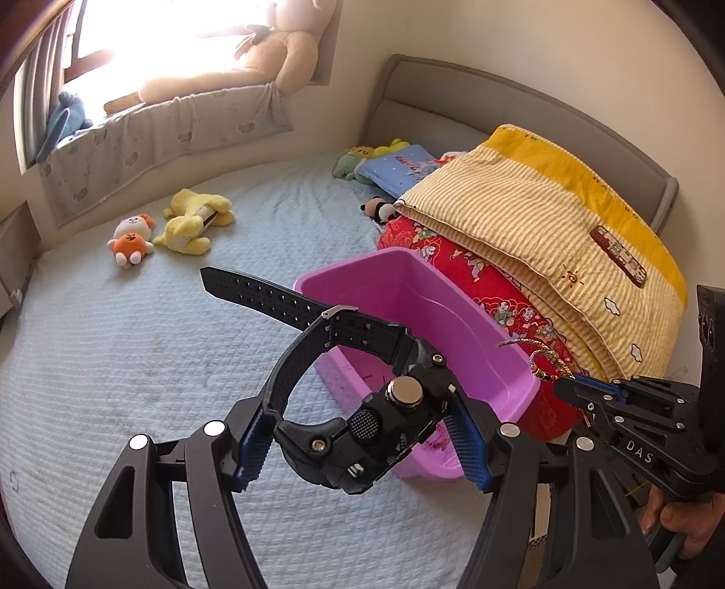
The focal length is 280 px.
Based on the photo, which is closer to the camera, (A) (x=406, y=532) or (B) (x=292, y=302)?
(B) (x=292, y=302)

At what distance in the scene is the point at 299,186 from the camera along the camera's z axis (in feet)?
3.366

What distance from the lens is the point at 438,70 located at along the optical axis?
0.922 m

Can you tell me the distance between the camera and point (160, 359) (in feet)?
1.489

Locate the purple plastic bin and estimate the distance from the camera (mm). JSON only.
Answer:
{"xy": [408, 290], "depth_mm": 550}

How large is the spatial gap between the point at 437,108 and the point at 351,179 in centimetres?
54.2

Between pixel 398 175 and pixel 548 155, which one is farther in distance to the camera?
pixel 398 175

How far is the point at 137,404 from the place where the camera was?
0.377 m

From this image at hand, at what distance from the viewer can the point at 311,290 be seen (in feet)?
1.425

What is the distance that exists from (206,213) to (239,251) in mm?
177

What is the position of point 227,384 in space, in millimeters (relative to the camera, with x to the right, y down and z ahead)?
(-253, 151, 460)

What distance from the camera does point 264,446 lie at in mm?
81

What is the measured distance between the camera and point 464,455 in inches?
3.04

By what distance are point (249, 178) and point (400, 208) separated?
75.1 cm

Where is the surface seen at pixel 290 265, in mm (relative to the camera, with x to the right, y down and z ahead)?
(-189, -98, 706)

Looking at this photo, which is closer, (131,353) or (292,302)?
(292,302)

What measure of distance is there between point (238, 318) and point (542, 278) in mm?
604

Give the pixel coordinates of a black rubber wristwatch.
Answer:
(362, 403)

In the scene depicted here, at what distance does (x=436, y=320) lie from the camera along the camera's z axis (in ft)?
1.696
